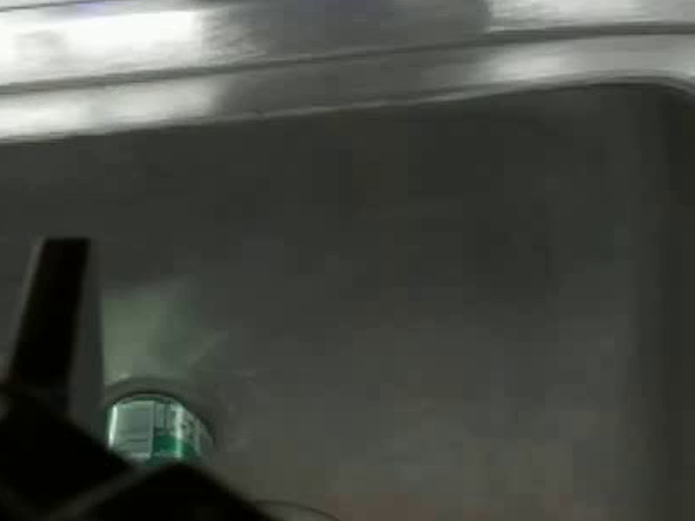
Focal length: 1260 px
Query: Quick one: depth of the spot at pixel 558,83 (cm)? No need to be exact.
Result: 37 cm from the camera.
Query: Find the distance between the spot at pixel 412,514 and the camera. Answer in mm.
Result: It's 559 mm away.
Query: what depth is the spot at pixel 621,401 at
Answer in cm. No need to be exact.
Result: It's 51 cm away.
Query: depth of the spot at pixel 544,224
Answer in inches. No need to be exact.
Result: Close to 19 in.
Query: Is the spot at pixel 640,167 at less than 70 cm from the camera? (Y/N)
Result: Y
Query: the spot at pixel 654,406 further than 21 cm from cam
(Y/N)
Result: Y
